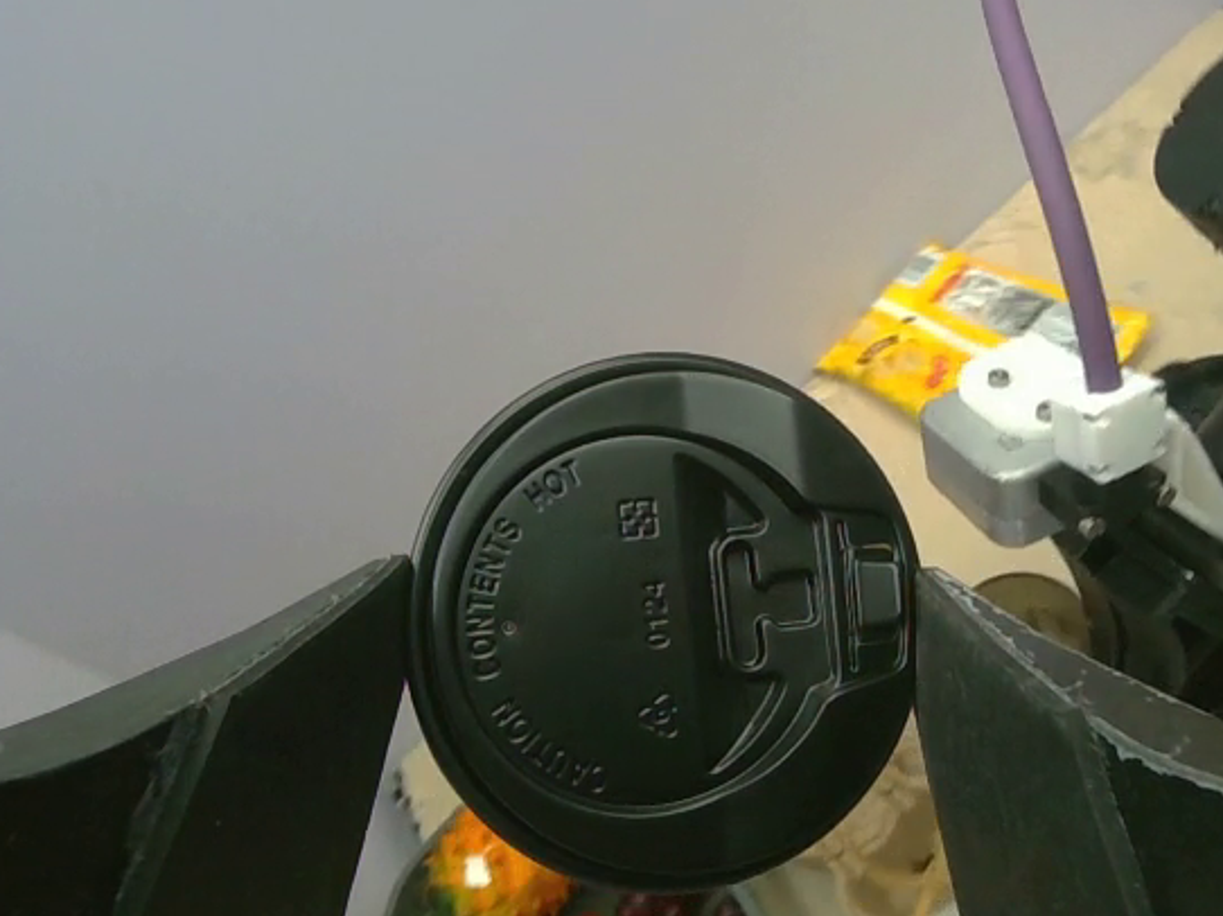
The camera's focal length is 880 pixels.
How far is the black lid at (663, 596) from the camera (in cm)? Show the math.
True size ≈ 8.4 cm
Edges: (663, 355), (663, 887)
Size in the image = 887 − 355 = 532 px
Depth = focal length × true size ÷ size in the image = 880 × 8.4 ÷ 532 = 13.9 cm
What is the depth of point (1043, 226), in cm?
82.9
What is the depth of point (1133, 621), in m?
0.24
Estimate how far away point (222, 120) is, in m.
0.51
